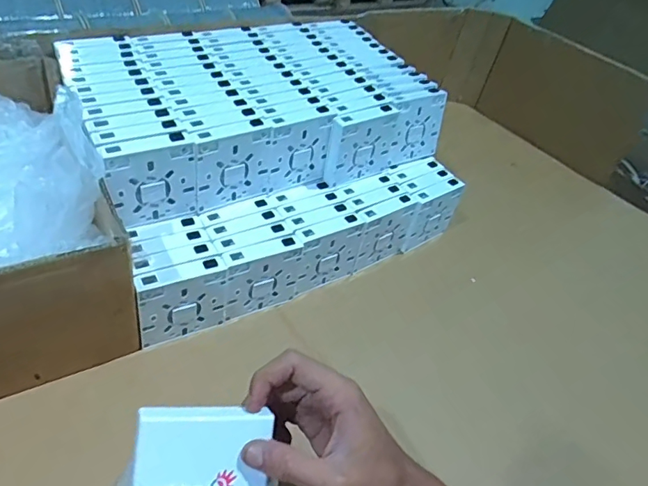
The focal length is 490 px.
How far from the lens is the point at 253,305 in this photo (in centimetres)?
53.7

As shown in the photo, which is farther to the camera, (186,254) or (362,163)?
(362,163)

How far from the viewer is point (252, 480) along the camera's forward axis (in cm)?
31.6

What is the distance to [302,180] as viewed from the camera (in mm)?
590

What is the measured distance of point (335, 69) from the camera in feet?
2.096

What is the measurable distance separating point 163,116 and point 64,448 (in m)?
0.480

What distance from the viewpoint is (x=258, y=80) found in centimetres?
58.2

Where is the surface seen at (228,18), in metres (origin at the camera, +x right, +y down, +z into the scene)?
(-0.482, -1.128, 2.458)

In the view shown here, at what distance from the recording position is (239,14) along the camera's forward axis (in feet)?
8.369

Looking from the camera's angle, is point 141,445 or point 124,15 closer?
point 141,445

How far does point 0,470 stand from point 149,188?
45.3 cm

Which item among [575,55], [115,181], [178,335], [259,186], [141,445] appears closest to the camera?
[141,445]

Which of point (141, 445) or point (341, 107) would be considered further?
point (341, 107)

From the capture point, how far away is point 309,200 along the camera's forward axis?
1.884 feet

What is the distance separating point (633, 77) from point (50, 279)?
82.8 cm

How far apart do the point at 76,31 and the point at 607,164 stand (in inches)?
86.40

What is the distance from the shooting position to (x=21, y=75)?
558 millimetres

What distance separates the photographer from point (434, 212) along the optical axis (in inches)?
25.62

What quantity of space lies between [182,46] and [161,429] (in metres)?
0.479

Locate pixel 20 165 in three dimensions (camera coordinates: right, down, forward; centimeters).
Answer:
(-27.7, -7.1, 43.9)

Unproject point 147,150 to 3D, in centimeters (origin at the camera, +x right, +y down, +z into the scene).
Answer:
(-16.2, -8.4, 44.5)

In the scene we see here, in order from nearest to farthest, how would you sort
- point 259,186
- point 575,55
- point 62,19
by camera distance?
1. point 259,186
2. point 575,55
3. point 62,19

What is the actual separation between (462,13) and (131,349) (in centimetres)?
79.9
